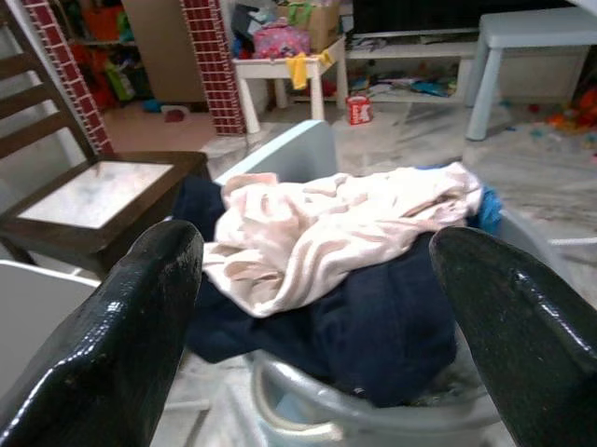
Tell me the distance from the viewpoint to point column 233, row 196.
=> 350 millimetres
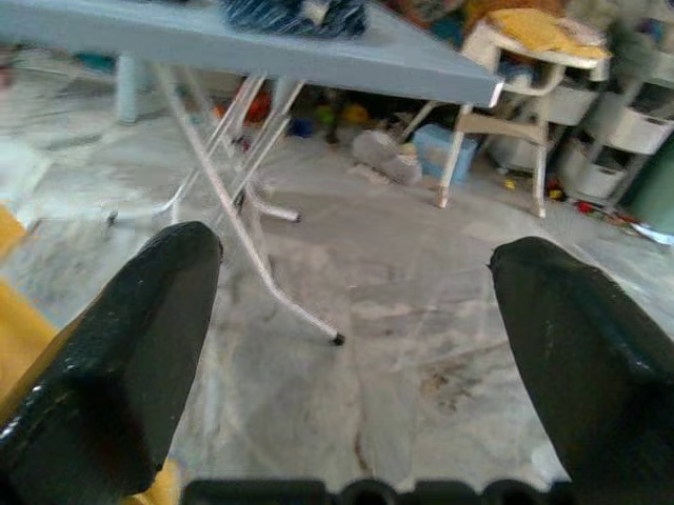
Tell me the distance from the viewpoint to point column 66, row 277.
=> 1160 millimetres
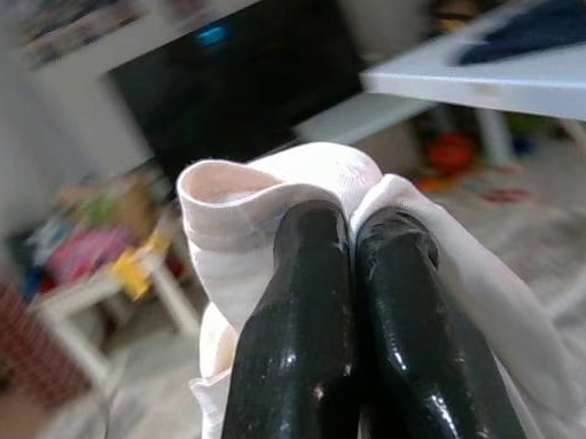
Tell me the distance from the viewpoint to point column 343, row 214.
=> 90 millimetres
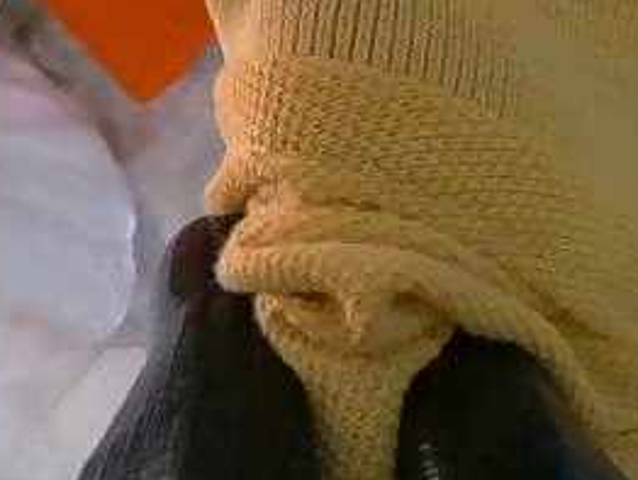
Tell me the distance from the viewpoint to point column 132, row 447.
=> 61 millimetres
